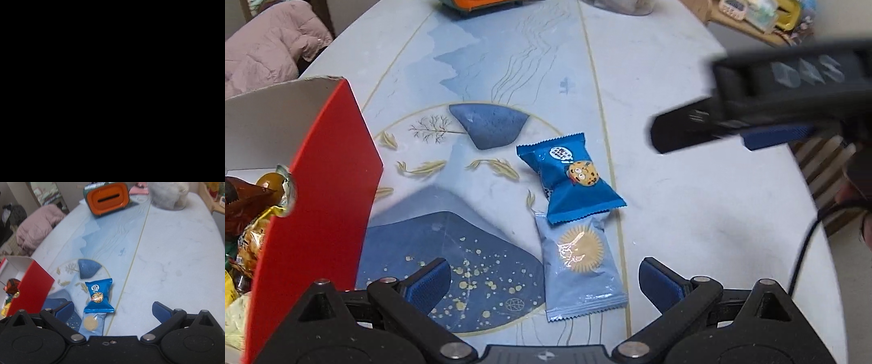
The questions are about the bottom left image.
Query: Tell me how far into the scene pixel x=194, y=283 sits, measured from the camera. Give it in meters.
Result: 0.254 meters
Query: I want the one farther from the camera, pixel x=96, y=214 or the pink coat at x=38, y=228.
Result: the pink coat at x=38, y=228
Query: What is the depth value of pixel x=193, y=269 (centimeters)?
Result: 27.5 centimeters
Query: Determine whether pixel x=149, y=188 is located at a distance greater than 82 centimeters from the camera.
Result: no
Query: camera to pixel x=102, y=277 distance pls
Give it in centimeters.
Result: 33.0 centimeters
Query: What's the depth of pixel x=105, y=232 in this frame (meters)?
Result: 0.441 meters
